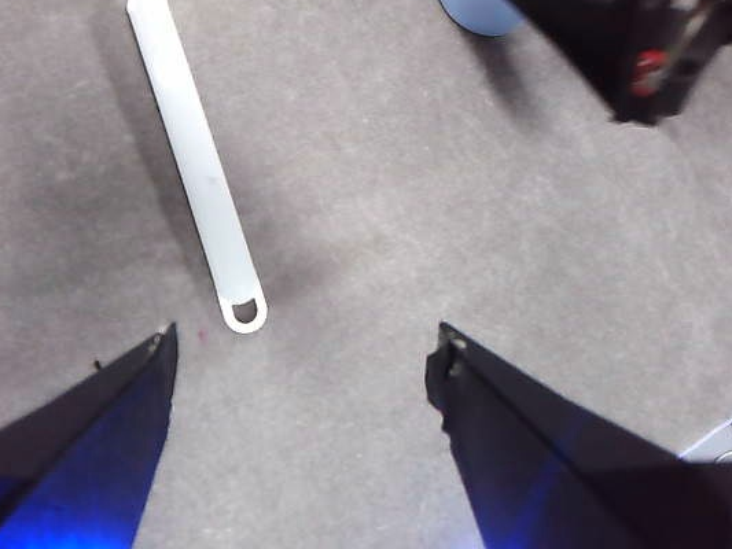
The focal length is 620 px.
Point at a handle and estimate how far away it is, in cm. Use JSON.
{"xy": [166, 65], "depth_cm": 29.0}
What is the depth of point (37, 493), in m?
0.08
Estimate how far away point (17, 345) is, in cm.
24.9
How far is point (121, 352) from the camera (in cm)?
25.7
